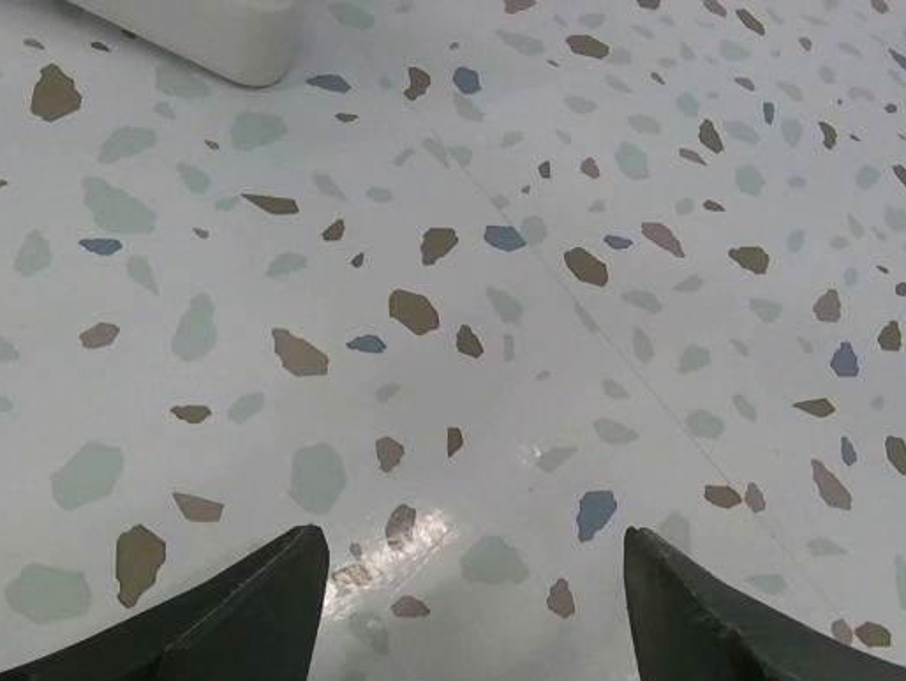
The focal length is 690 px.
[request] Based on this wrist cam shot, is the white power strip left of where the TCP is now? Return a boolean.
[reply] True
[request] If I'm looking through this camera, how far away is the white power strip? (Unit: cm) Roughly is fine.
[reply] 23
